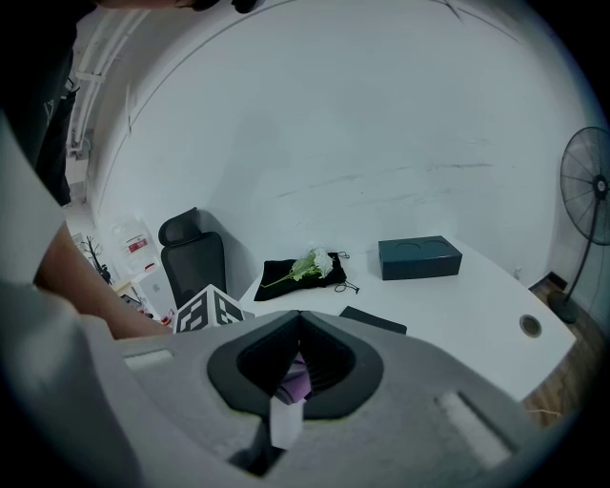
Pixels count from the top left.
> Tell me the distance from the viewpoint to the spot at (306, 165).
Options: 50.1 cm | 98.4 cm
50.1 cm
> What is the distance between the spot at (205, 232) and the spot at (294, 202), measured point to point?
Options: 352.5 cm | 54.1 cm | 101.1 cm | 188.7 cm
54.1 cm
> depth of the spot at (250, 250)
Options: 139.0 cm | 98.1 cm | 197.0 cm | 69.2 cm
69.2 cm
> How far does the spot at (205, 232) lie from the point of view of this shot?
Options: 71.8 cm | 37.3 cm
71.8 cm
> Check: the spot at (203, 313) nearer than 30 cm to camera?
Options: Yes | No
Yes
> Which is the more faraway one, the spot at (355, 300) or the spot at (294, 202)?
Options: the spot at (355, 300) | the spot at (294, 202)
the spot at (294, 202)
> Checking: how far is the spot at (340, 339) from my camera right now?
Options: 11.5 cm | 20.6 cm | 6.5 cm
6.5 cm
